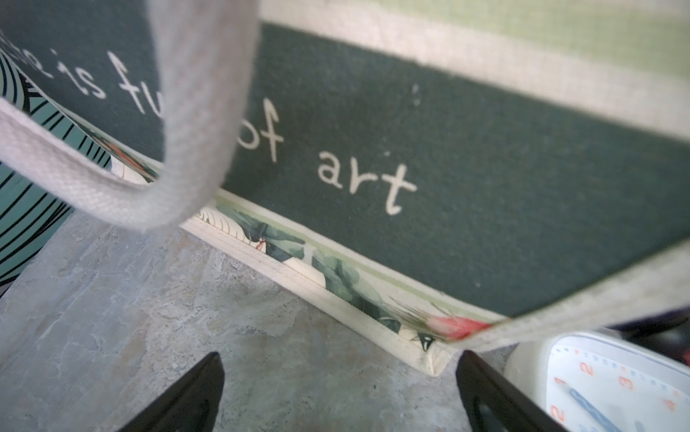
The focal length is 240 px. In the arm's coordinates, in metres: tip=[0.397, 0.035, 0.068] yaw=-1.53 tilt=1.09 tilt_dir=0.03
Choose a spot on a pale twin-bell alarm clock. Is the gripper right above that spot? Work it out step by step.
Pale twin-bell alarm clock: at (600, 383)
Going straight down, the gripper lands at: (337, 373)
Offset right in the image: about 0.131 m
Offset up in the image: about -0.006 m
Image right, in the arm's axes = (cos(yaw), sin(yaw)) = (cos(-1.53), sin(-1.53)) = (0.041, -0.999)
Image up, in the arm's axes = (-sin(yaw), cos(yaw)) = (0.999, 0.041)
Move = offset right * image right + offset up * image up = 0.131 * (0.041, -0.999) + (-0.006) * (0.999, 0.041) = (-0.001, -0.131) m
Goal = tip + move = (0.397, 0.035) + (-0.001, -0.131) = (0.396, -0.096) m
Length of the move = sqrt((-0.001)^2 + (-0.131)^2) = 0.131 m
Lined up (within 0.02 m)? 0.131 >= 0.02, so no
